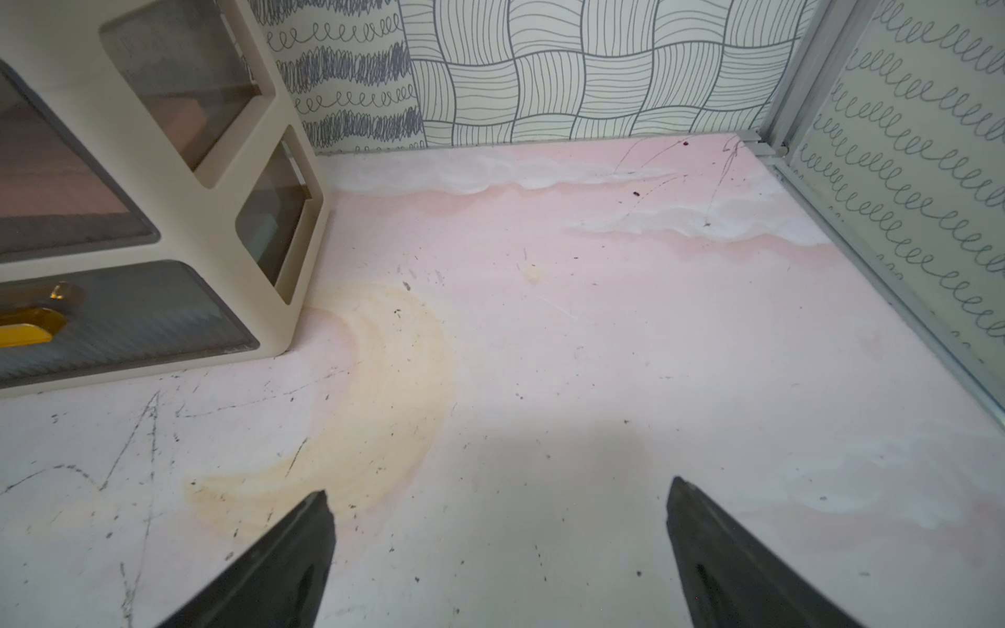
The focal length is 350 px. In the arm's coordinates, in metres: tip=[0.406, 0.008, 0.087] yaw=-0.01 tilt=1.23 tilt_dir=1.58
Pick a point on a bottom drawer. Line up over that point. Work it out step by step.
Bottom drawer: at (123, 317)
Where the gripper would land: (505, 565)
Gap right in the picture: about -0.189 m
Gap up in the picture: about 0.086 m
Picture right, in the arm's axes = (cos(yaw), sin(yaw)) = (cos(-0.01), sin(-0.01)) = (1.000, -0.010)
Picture up, in the arm's axes = (-sin(yaw), cos(yaw)) = (0.010, 1.000)
Move = gap right * picture right + gap up * picture up = -0.189 * (1.000, -0.010) + 0.086 * (0.010, 1.000) = (-0.188, 0.088) m
New position = tip + move = (0.406, 0.008) + (-0.188, 0.088) = (0.218, 0.096) m
Length of the move = sqrt((-0.188)^2 + 0.088^2) = 0.208 m
Lined up already (within 0.02 m)? 0.208 >= 0.02, so no
